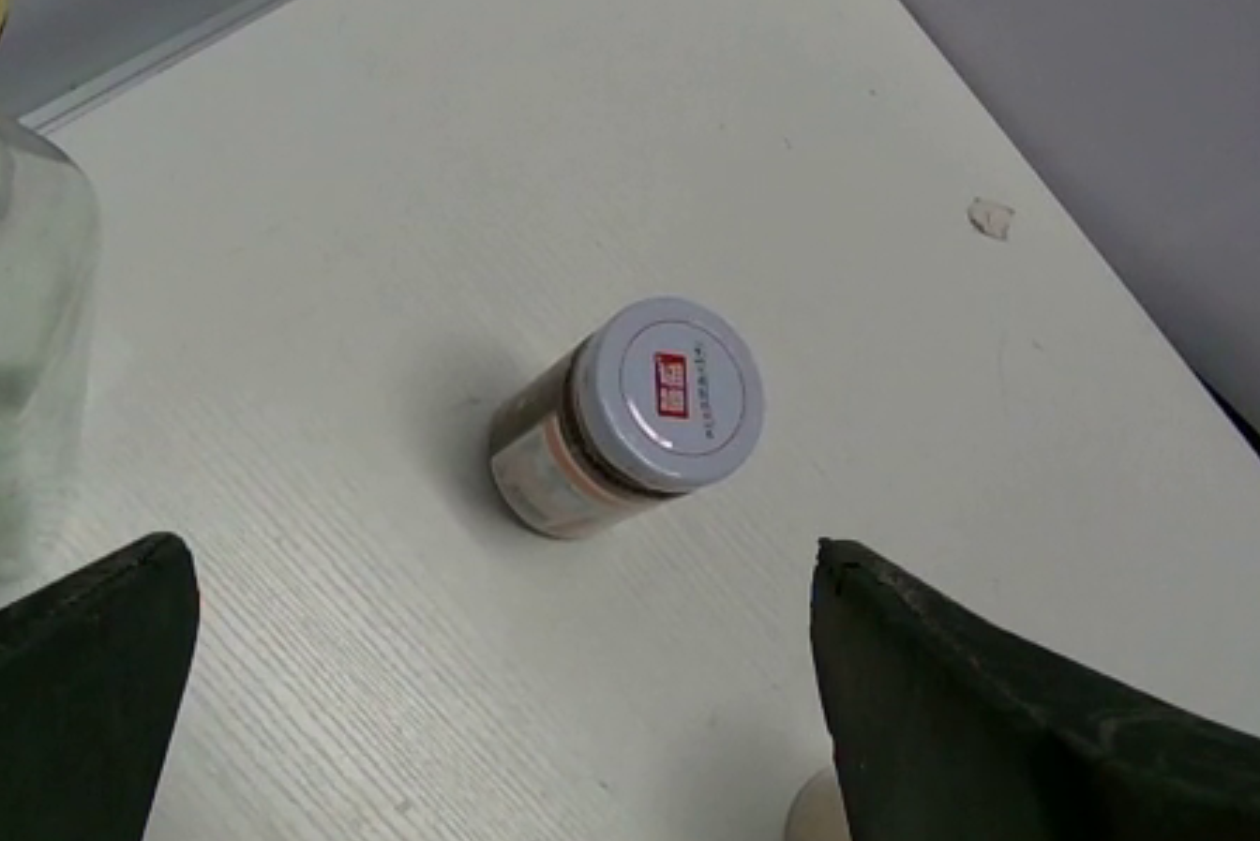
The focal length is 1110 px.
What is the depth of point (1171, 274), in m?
0.595
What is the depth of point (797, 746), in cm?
43.7
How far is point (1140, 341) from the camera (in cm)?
58.3
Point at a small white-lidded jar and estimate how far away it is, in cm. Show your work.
Location: (651, 412)
Endpoints: (589, 338), (658, 501)
Apparent span = sqrt((658 - 589)**2 + (501 - 338)**2) = 177 px
Physical span ~ 5.6 cm
Depth = focal length * physical span / apparent span = 1110 * 5.6 / 177 = 35.1 cm
